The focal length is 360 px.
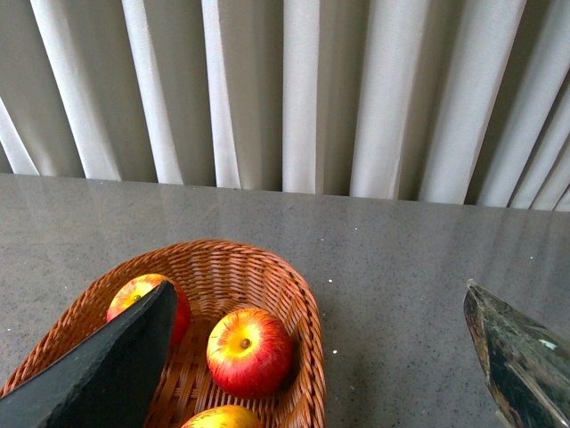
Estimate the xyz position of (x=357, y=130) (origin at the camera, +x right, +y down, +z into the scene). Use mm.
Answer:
(127, -153, 618)

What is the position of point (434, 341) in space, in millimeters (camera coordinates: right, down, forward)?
(163, 133, 385)

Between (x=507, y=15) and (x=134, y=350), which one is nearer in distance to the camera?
(x=134, y=350)

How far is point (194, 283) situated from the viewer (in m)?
0.412

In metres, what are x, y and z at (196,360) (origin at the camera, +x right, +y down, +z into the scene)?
(-0.084, 0.135, 0.338)

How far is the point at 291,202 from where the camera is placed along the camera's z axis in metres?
0.648

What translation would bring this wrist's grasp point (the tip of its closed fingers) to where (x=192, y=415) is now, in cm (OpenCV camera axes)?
(-8.5, 14.2, 19.2)

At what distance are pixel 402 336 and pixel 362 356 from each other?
5.5cm

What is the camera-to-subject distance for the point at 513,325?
0.079 m

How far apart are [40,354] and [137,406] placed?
0.275 m

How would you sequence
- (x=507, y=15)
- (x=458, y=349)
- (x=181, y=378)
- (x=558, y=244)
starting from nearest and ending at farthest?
(x=181, y=378), (x=458, y=349), (x=507, y=15), (x=558, y=244)

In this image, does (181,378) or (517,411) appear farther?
(181,378)

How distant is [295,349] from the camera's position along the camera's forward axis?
30.4 centimetres

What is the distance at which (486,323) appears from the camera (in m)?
0.087

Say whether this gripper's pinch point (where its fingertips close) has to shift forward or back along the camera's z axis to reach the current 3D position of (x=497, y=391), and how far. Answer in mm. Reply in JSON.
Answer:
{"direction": "back", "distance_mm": 17}

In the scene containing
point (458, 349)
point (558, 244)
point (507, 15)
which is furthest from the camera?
point (558, 244)

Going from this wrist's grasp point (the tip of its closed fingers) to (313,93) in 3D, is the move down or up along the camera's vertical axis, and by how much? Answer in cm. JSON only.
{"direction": "up", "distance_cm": 22.1}

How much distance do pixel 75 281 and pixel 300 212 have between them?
1.153 feet

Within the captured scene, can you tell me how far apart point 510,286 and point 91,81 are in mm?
720

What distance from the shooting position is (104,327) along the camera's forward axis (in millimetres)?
78

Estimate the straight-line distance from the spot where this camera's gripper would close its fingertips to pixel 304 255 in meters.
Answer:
0.412

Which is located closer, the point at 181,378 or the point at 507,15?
the point at 181,378

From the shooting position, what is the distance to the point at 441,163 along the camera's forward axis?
62.0cm

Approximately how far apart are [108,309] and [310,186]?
428mm

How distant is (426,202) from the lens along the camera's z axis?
654mm

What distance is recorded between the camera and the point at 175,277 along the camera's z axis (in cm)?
40.5

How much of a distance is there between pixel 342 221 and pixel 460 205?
233 mm
